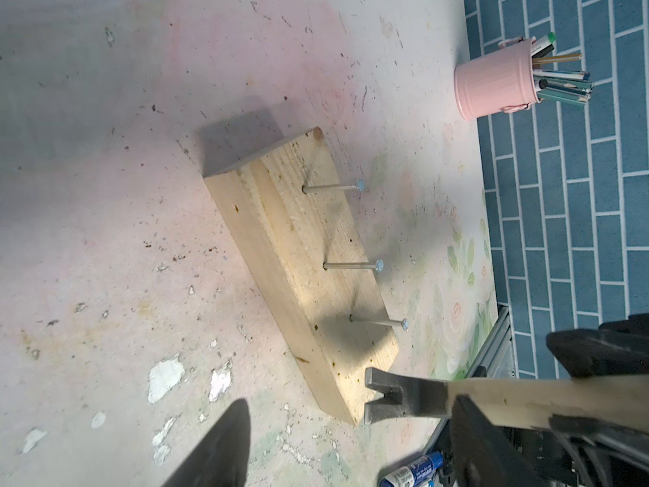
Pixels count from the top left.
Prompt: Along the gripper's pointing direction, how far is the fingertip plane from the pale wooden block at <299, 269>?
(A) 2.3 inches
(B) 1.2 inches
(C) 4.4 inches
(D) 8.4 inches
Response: (C) 4.4 inches

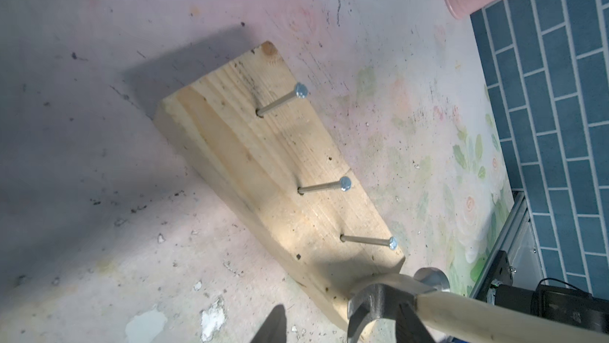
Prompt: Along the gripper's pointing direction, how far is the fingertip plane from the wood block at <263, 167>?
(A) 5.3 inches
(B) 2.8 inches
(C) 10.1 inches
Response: (B) 2.8 inches

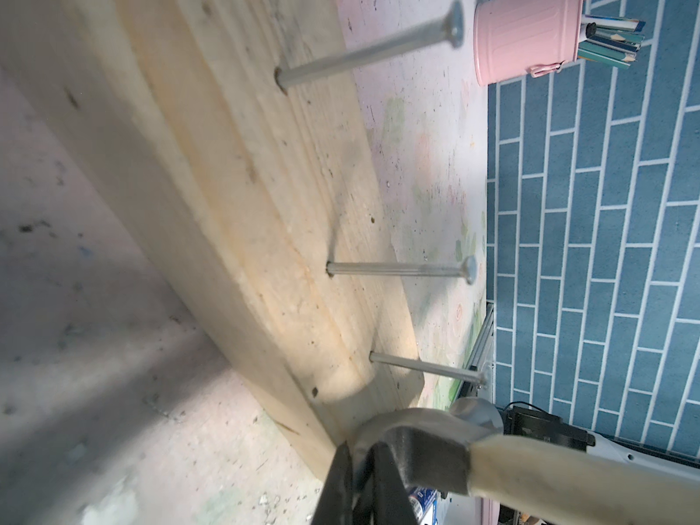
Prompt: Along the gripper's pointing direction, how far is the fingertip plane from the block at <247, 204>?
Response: 0.4 inches

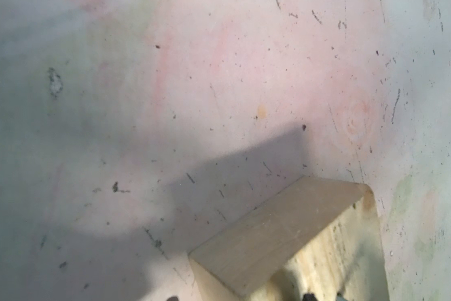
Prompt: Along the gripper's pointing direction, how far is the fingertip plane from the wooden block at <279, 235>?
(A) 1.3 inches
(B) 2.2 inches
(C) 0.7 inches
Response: (C) 0.7 inches

